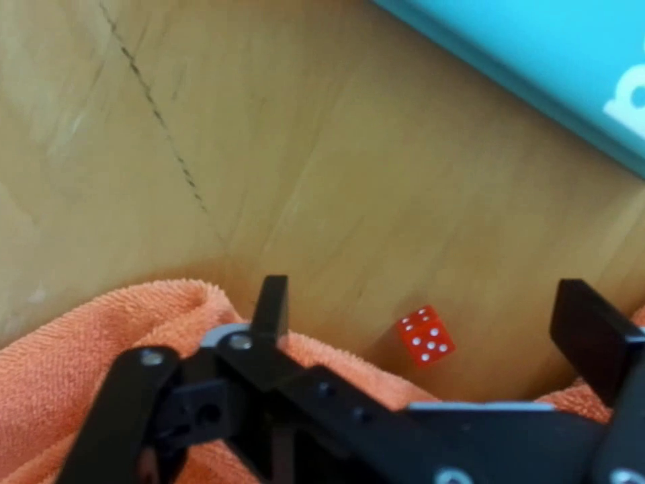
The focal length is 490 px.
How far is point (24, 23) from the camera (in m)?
0.165
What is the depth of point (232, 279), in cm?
18.8
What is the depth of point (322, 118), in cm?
17.6
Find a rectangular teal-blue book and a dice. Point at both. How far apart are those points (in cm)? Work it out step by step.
Rectangular teal-blue book: pixel (633, 68), depth ≈ 15.0 cm
Dice: pixel (420, 328), depth ≈ 19.3 cm
Offset across the image ≈ 10.3 cm
Depth offset = 19.3 - 15.0 = 4.3 cm
Distance = √(offset across the image² + depth offset²) = √(10.3² + 4.3²) = 11.2 cm
